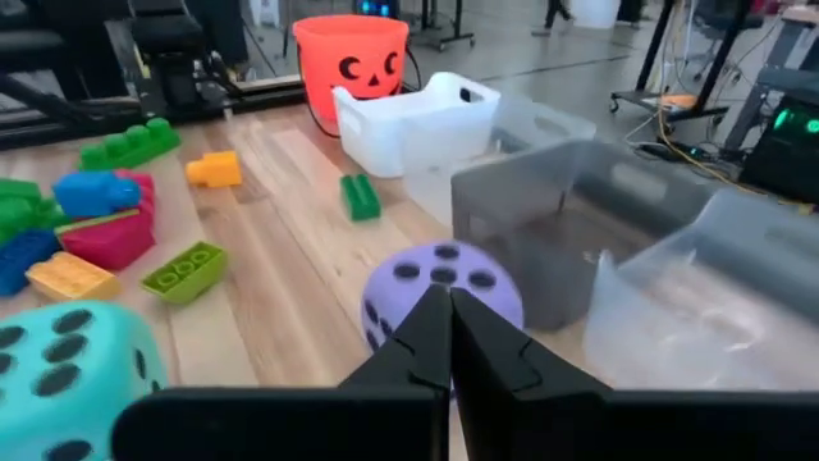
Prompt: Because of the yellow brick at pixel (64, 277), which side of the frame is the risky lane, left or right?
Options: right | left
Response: left

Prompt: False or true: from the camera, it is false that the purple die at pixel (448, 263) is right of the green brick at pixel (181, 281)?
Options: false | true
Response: false

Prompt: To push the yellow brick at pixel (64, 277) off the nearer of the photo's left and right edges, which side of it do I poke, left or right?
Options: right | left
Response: right

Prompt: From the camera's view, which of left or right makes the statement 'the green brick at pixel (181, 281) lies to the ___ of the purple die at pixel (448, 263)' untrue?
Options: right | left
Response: right

